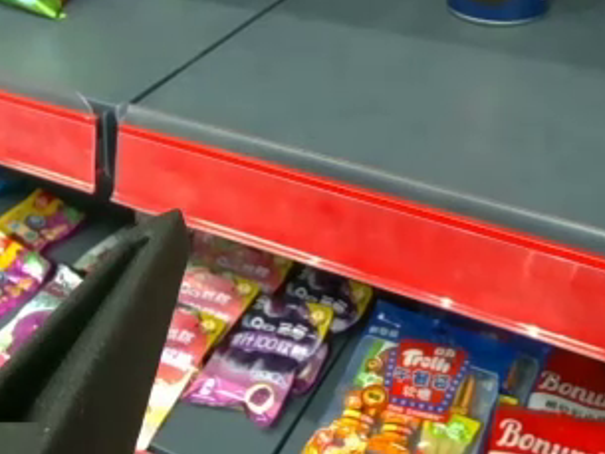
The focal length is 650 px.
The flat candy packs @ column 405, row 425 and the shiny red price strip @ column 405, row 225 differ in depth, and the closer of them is the shiny red price strip.
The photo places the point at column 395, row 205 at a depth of 266 millimeters.
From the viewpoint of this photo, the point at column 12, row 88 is 361 millimeters away.
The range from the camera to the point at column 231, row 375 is 700 millimeters.
